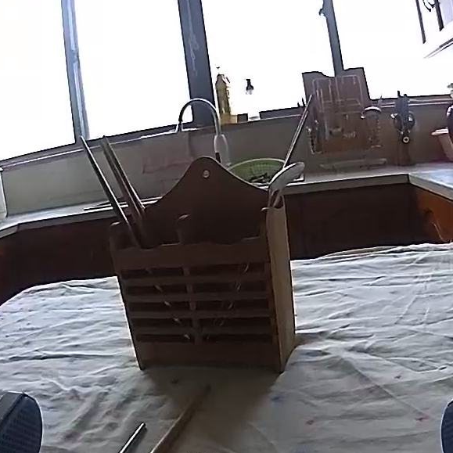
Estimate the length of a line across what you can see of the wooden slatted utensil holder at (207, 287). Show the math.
Physical size ≈ 19.4 cm
Edge pixels: (200, 365), (208, 156)
Size in the image = √((208 − 200)² + (365 − 156)²) = 209 px
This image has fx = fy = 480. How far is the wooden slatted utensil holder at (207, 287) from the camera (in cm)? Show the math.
Distance = focal length × physical size ÷ size in the image = 480 × 19.4 ÷ 209 = 44.6 cm
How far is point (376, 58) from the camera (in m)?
2.104
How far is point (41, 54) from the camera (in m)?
2.300
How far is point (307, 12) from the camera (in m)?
2.108
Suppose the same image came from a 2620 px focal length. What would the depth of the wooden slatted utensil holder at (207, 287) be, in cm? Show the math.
Distance = focal length × physical size ÷ size in the image = 2620 × 19.4 ÷ 209 = 243.2 cm
